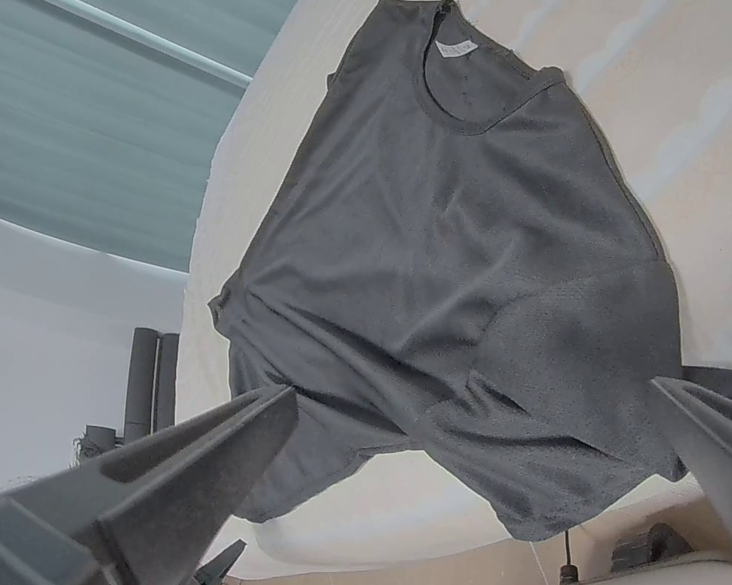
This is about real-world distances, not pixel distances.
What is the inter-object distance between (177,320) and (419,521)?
8.823 feet

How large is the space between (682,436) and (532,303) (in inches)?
4.27

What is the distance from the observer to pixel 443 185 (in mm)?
249

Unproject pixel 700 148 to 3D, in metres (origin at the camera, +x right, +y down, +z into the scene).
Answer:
(0.138, -0.054, 0.111)

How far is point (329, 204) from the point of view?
1.322 ft

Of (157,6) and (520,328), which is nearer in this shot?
(520,328)

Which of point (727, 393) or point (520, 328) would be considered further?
point (520, 328)

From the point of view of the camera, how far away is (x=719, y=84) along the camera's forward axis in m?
0.10

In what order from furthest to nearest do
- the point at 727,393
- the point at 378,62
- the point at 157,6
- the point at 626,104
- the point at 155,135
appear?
the point at 155,135 → the point at 157,6 → the point at 378,62 → the point at 626,104 → the point at 727,393

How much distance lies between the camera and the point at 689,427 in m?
0.06

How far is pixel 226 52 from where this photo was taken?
150.6 centimetres

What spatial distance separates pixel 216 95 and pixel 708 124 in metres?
2.00

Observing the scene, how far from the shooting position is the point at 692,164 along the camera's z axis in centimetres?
11.5

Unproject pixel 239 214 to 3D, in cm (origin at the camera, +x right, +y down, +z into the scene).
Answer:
(-27.4, -15.8, 81.4)

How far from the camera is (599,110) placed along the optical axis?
0.16m

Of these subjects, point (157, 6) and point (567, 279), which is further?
point (157, 6)

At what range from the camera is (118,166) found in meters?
1.94

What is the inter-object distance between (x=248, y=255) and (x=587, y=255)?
1.826 feet

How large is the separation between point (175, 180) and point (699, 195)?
2.40 m

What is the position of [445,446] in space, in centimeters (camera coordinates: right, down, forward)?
(3.9, 8.3, 19.9)

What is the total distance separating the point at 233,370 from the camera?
564mm

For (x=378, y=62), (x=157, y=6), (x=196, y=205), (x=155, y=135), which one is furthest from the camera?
(x=196, y=205)

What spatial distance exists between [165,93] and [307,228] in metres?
1.72
